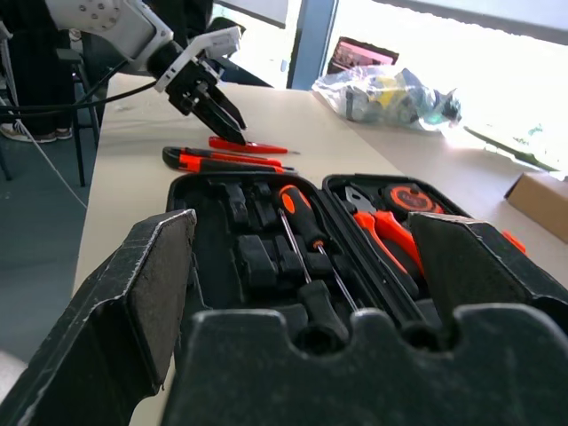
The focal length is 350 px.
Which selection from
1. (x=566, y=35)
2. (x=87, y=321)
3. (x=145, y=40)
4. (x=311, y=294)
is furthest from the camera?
(x=566, y=35)

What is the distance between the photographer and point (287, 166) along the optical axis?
0.441 m

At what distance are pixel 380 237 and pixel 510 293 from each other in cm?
26.9

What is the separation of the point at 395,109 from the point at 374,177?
0.315 metres

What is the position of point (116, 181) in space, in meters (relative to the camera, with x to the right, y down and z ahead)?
(-0.160, -0.029, 0.342)

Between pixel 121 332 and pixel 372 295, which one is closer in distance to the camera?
pixel 121 332

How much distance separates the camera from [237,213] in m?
0.305

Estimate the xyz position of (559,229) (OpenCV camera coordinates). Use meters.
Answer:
(0.358, 0.023, 0.439)

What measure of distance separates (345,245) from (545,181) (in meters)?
0.356

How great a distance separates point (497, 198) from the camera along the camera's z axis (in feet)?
1.659

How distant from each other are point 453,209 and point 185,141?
326 millimetres

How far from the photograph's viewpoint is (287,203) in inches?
12.95

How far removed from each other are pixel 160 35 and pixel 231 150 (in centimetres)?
14.8

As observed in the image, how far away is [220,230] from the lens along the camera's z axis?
30.1cm

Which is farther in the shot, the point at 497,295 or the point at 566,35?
the point at 566,35

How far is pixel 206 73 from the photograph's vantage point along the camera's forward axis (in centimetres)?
39.1

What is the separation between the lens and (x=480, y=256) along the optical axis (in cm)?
6.9

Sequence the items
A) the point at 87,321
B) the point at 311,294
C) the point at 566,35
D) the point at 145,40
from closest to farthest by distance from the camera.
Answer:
the point at 87,321
the point at 311,294
the point at 145,40
the point at 566,35

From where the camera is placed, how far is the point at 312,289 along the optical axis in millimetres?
240

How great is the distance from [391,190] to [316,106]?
38.4 cm

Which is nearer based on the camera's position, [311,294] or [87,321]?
[87,321]

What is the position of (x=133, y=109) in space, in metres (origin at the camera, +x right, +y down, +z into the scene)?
(-0.214, -0.150, 0.510)

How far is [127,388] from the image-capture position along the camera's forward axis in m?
0.062
